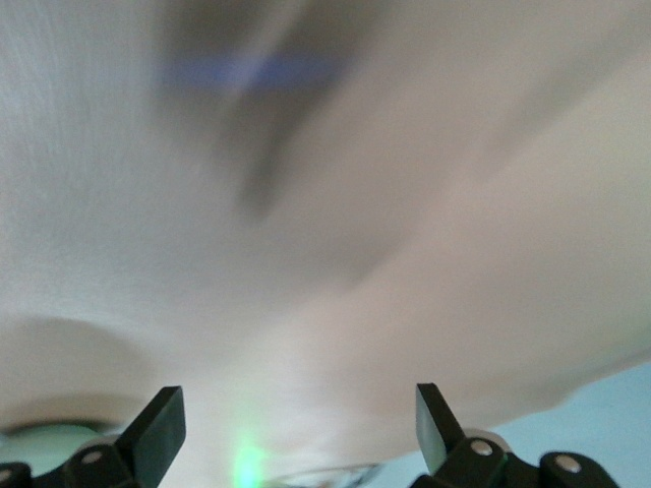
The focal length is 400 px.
distance from camera to the spot at pixel (x=576, y=298): 295 millimeters
farther one between the spot at pixel (x=569, y=148) and the spot at pixel (x=419, y=119): the spot at pixel (x=569, y=148)
measured depth of the spot at pixel (x=145, y=222): 160 millimeters
the spot at pixel (x=352, y=226) range from camera: 183 millimeters
camera-to-spot at pixel (x=295, y=53) distance: 114 millimeters
